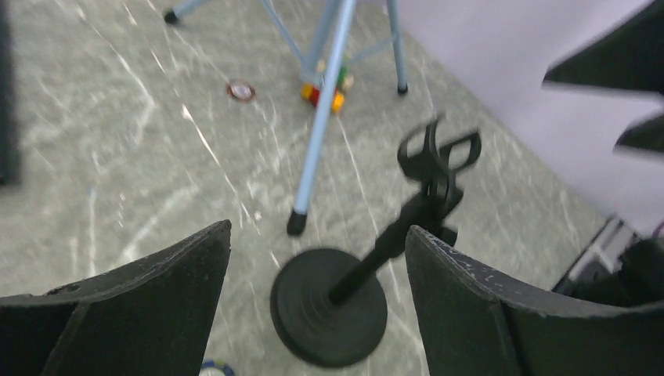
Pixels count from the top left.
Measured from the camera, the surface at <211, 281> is 0.125 metres away.
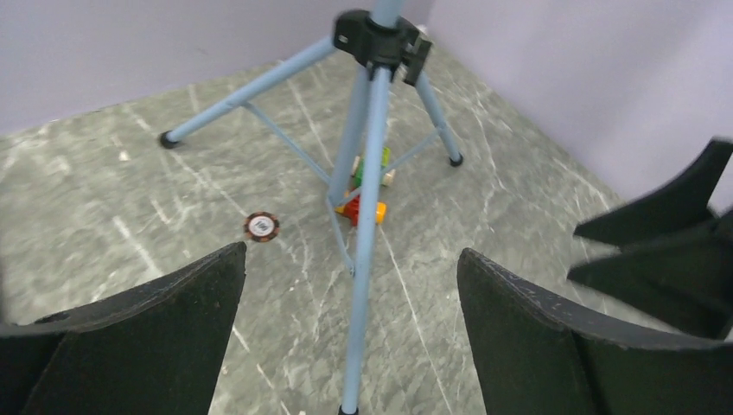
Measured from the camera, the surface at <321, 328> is 0.384 metres away.
